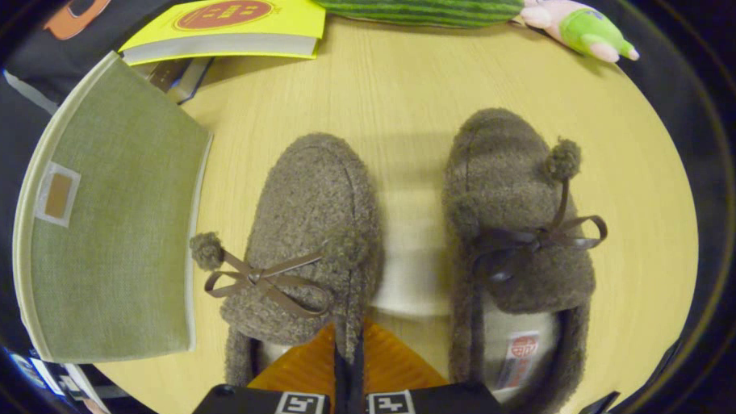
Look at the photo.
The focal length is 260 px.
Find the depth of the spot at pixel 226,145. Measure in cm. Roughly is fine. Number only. 24
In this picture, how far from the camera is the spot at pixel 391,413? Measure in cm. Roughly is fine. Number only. 5
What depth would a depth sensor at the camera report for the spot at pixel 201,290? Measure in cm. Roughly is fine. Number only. 19
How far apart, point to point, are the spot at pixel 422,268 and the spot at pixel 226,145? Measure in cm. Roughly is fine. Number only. 23
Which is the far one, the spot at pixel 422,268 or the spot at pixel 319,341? spot at pixel 422,268
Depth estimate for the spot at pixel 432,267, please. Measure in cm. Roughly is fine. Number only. 17
